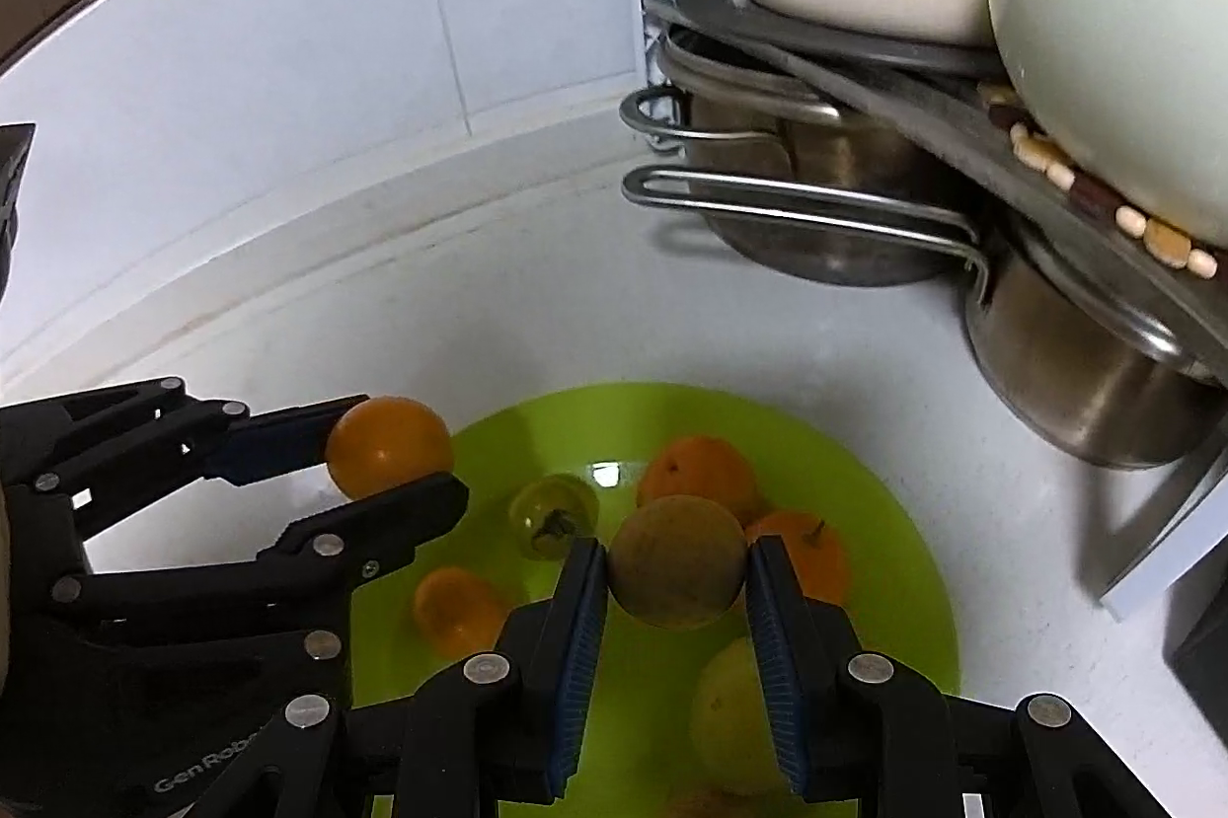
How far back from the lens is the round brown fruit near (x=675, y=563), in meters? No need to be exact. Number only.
0.11

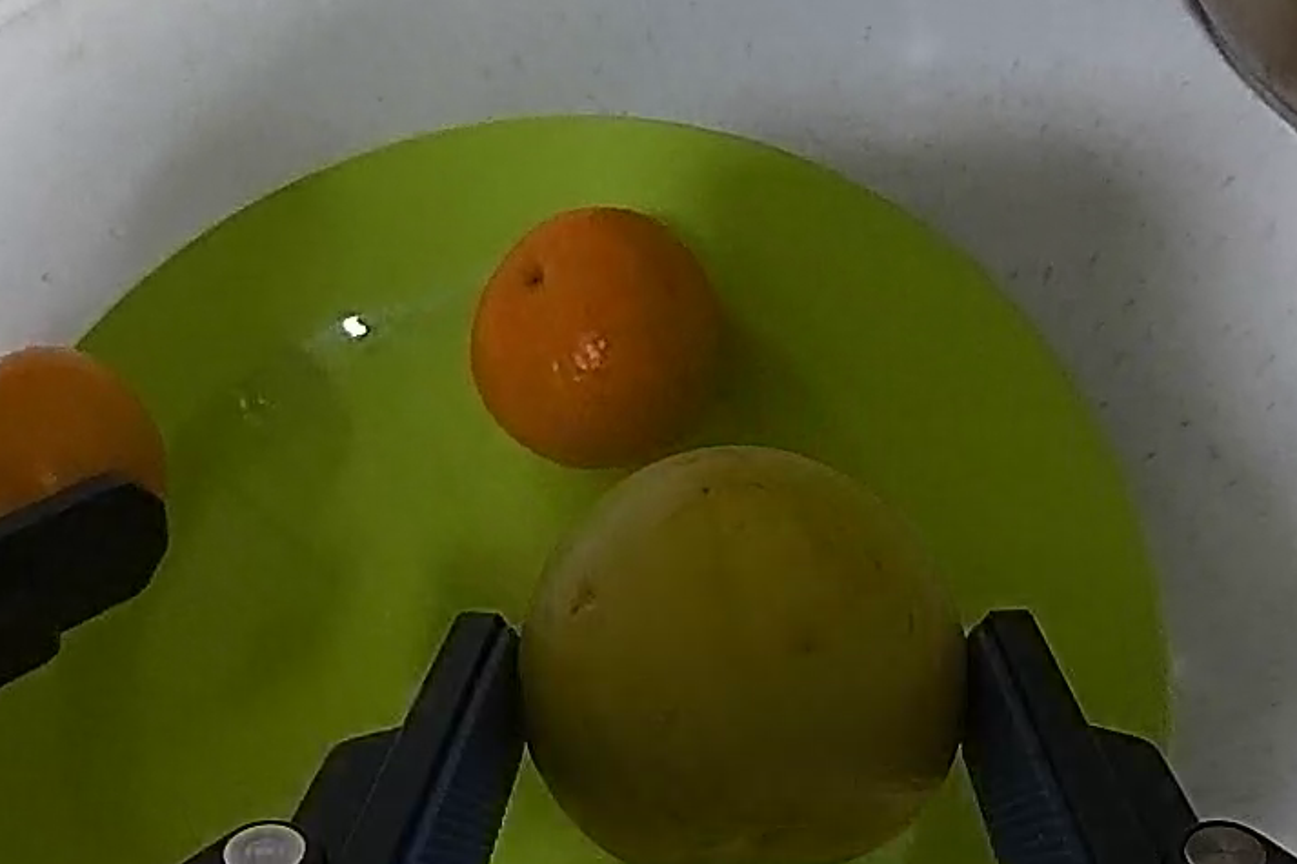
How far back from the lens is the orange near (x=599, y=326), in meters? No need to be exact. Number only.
0.17

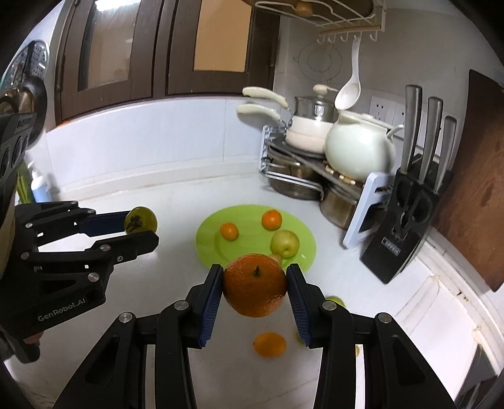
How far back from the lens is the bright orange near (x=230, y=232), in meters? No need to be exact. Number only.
0.35

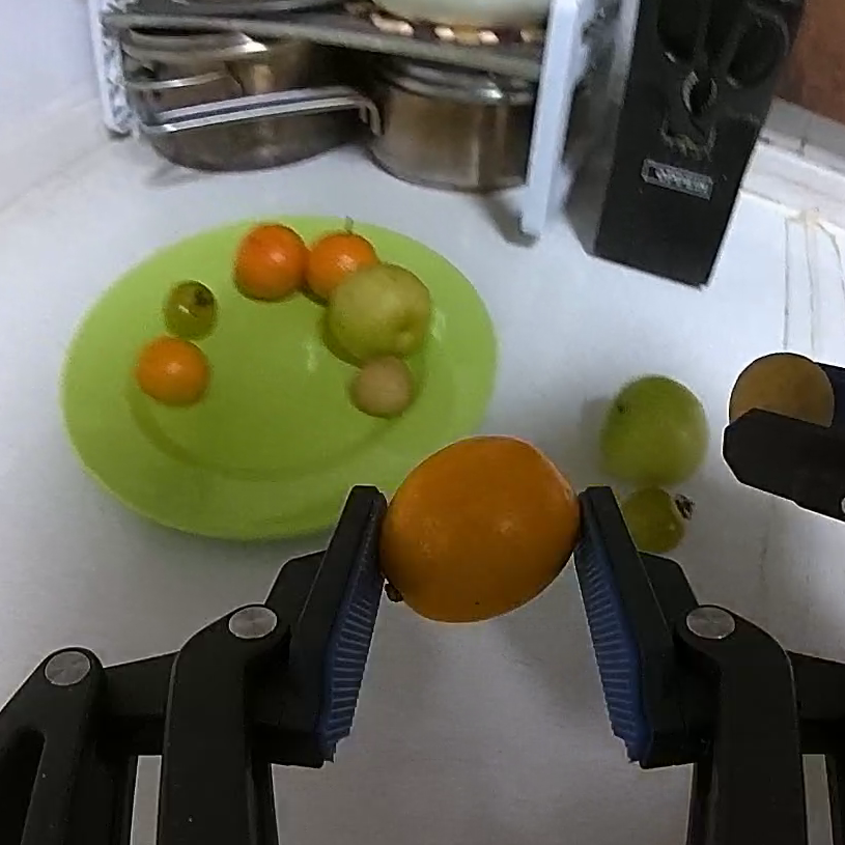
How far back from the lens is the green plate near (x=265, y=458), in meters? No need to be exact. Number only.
0.27

